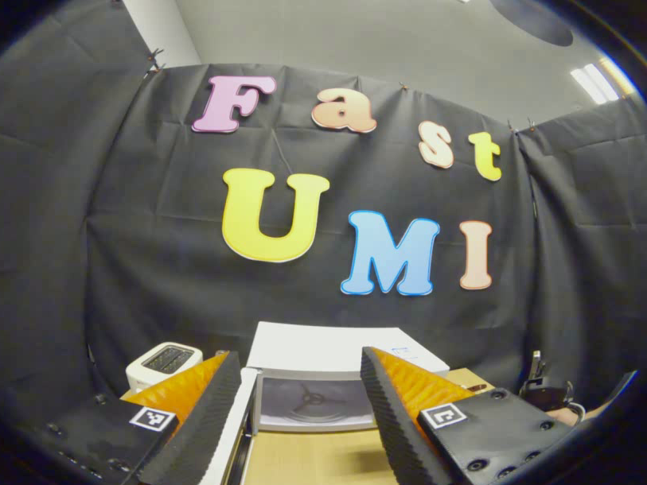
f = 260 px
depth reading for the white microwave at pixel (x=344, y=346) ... 55.4 centimeters.
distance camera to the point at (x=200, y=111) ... 76.3 centimeters.
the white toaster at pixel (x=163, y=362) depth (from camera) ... 44.2 centimeters.
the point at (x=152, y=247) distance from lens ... 67.5 centimeters.
